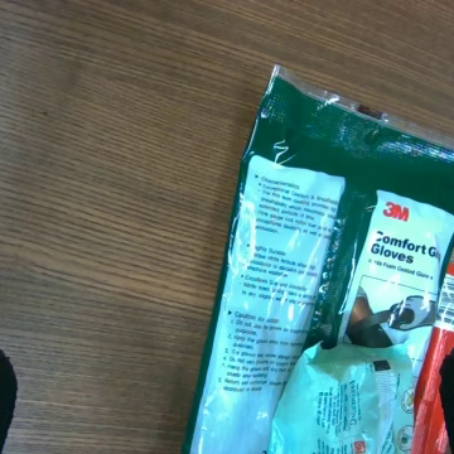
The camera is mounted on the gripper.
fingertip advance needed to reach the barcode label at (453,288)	5.1 inches
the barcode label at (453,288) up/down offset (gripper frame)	2.5 inches down
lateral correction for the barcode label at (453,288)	right
